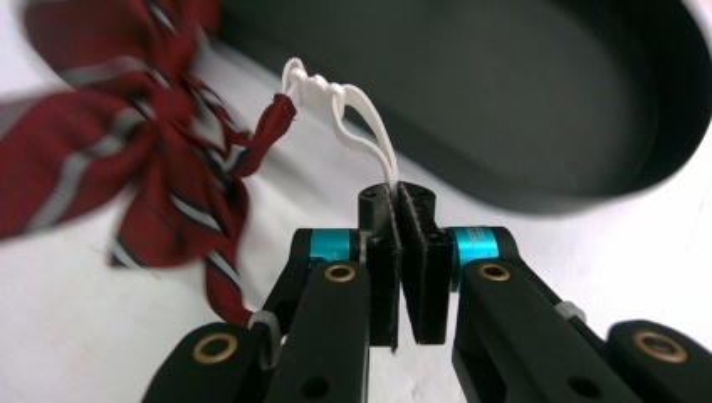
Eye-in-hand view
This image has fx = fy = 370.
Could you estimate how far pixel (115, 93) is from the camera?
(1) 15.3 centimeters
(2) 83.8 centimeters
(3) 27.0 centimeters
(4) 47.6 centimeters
1
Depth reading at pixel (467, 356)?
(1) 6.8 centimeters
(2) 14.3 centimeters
1
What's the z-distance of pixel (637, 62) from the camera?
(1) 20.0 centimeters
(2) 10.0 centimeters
1
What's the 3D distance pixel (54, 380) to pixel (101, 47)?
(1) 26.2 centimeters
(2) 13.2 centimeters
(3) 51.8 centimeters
2
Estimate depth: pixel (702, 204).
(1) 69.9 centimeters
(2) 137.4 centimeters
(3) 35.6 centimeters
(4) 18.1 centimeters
4
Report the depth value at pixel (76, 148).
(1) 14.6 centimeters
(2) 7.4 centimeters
1
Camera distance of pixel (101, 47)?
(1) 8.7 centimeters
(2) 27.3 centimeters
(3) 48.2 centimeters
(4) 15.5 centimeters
4
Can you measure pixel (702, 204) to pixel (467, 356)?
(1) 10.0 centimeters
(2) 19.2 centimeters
2
